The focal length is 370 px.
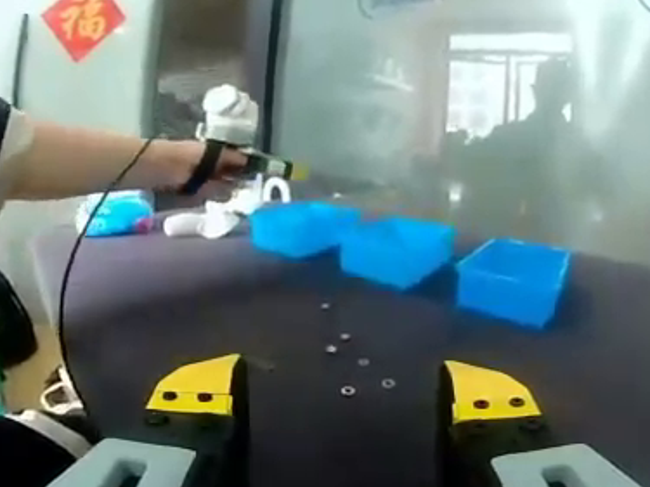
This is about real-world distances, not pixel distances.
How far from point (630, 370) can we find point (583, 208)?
42.7 cm

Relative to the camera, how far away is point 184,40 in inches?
54.65

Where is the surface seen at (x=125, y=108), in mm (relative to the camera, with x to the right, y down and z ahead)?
(-985, -619, 1515)

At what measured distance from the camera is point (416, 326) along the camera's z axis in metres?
0.359

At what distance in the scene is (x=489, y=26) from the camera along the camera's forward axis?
590mm

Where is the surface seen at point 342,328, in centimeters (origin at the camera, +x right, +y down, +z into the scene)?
(1.6, 8.4, 35.6)

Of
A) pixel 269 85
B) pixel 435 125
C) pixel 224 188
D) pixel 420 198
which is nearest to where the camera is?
pixel 224 188

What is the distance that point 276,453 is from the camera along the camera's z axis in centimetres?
19.9

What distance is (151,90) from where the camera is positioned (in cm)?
157.4

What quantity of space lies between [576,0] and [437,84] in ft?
1.164

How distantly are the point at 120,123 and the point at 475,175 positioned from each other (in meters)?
1.607

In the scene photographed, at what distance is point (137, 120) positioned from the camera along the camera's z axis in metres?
1.579

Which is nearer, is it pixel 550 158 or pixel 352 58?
pixel 550 158

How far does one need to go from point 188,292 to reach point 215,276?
0.182 feet

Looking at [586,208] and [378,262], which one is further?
[586,208]

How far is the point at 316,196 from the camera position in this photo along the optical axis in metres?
0.986

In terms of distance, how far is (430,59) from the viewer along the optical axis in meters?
0.693
